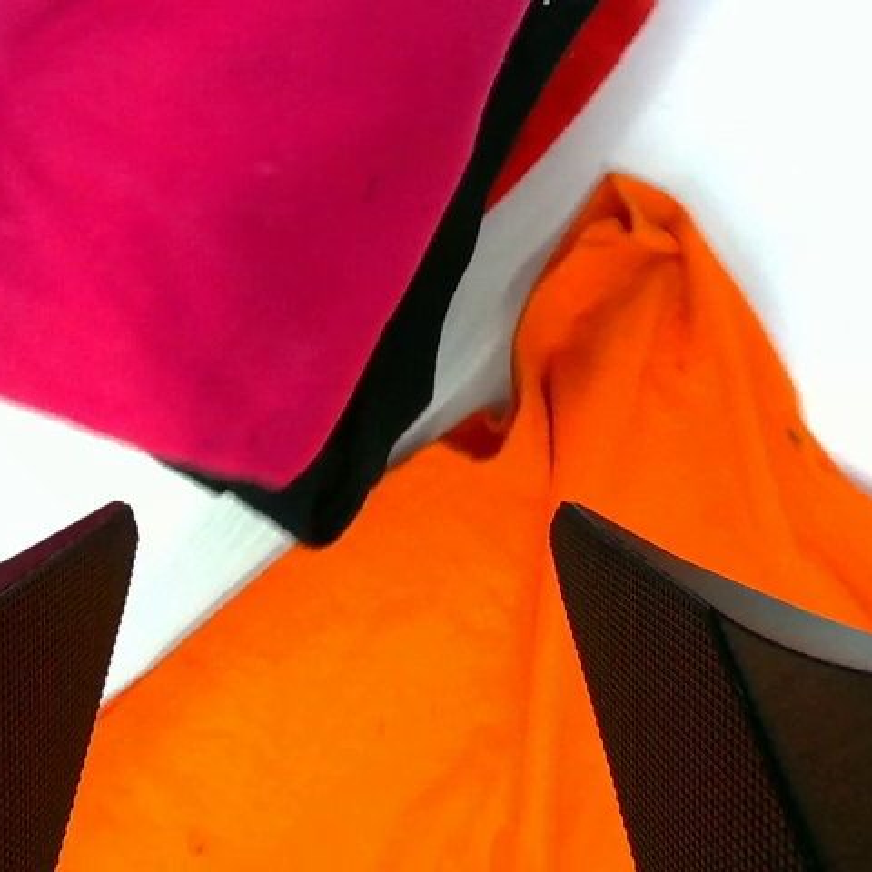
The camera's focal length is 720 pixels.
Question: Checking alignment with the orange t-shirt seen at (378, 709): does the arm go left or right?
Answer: right

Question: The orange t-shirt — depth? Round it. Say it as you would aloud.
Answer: twenty-nine centimetres

